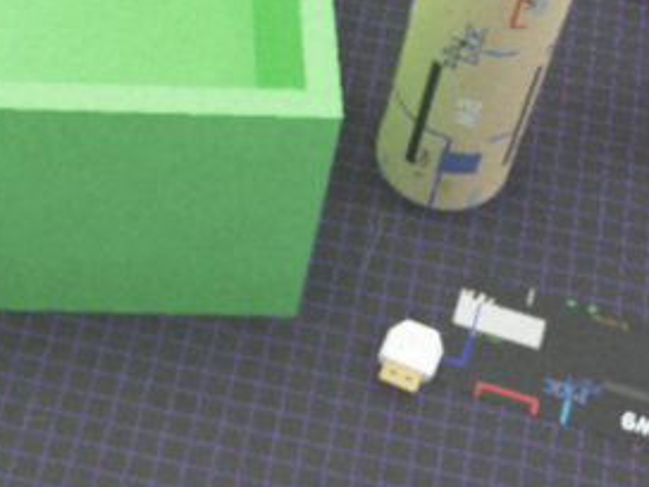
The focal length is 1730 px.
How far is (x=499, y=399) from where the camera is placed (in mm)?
650

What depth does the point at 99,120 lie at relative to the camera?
555 millimetres

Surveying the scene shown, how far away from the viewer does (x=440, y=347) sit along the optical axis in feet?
2.141

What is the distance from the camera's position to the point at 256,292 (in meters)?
0.645

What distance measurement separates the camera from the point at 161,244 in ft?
2.019

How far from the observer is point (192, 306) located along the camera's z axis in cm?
65.0
